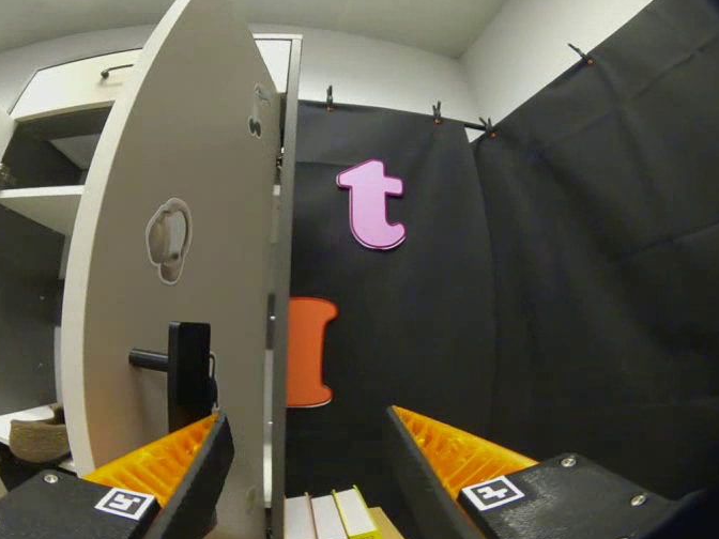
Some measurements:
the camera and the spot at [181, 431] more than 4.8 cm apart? Yes
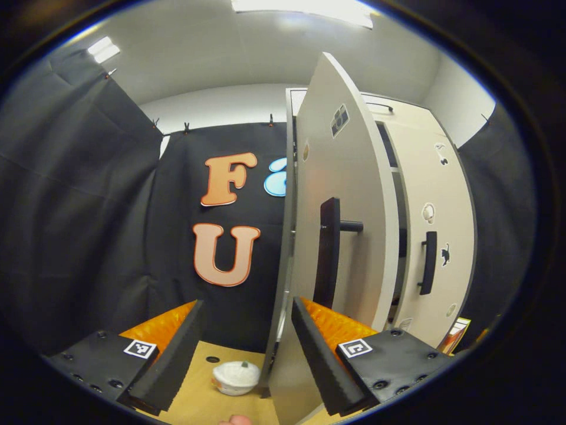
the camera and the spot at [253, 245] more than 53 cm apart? Yes
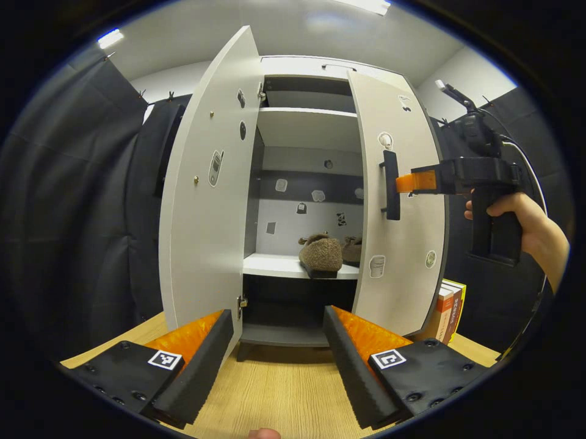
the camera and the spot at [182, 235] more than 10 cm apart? Yes
